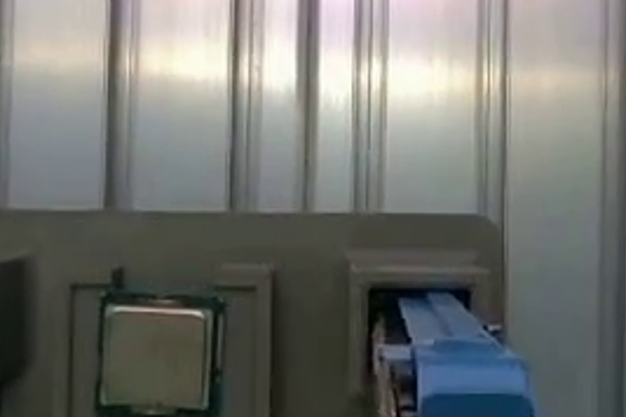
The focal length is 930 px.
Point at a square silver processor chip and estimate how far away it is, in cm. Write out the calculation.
Pixel: (158, 343)
Endpoints: (102, 356), (212, 361)
Span in the image = √((212 - 102)² + (361 - 356)²) = 110 px
Real span ≈ 3.3 cm
Distance from the camera = focal length × real span / span in the image = 930 × 3.3 / 110 = 27.9 cm
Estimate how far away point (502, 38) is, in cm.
30.4
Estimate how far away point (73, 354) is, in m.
0.28
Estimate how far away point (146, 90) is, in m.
0.30
